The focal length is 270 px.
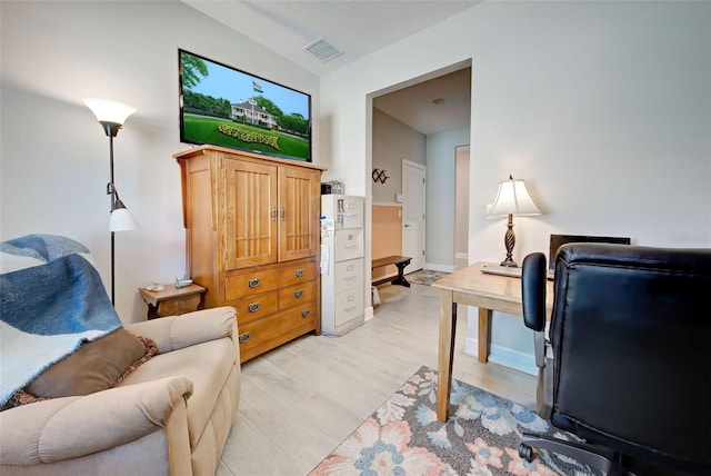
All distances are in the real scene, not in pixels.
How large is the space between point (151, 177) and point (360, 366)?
6.76 feet

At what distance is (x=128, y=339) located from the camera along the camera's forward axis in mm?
1196

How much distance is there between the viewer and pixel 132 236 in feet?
6.25

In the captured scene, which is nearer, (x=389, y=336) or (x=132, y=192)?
(x=132, y=192)

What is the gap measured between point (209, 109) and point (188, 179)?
1.97 ft

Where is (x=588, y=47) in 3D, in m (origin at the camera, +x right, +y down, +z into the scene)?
(1.46, -1.19, 1.70)

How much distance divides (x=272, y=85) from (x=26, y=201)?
1.89m

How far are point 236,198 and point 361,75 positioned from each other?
1.89 meters

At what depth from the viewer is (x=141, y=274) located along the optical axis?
6.39 feet

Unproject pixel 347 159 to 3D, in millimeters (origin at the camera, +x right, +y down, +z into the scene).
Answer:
(-90, -850, 2947)

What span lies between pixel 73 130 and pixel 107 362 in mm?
1500

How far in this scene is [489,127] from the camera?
6.83 ft

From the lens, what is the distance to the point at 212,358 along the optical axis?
1.22 m

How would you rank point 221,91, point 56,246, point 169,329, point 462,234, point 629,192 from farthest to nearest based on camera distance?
point 462,234, point 221,91, point 629,192, point 169,329, point 56,246

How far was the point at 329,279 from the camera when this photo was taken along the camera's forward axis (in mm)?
2504

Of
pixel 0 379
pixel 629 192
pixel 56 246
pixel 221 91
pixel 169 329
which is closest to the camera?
pixel 0 379

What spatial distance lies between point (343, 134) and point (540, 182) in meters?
1.93

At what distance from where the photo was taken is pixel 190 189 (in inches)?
80.4

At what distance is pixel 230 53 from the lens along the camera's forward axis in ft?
7.73

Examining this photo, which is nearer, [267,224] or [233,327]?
[233,327]

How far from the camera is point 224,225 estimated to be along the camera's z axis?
185 centimetres

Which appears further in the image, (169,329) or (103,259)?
(103,259)

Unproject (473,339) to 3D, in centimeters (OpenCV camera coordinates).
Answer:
(95, 82, 219)
